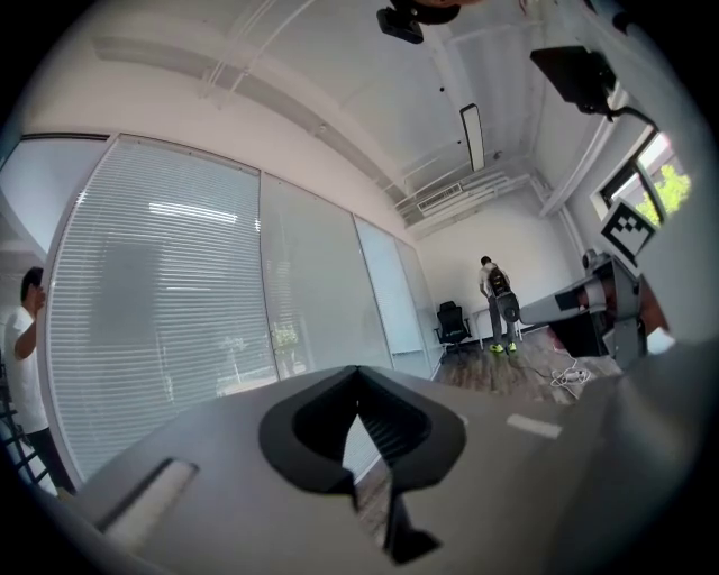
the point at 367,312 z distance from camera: 128 cm
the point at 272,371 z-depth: 65 cm
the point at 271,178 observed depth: 94 cm
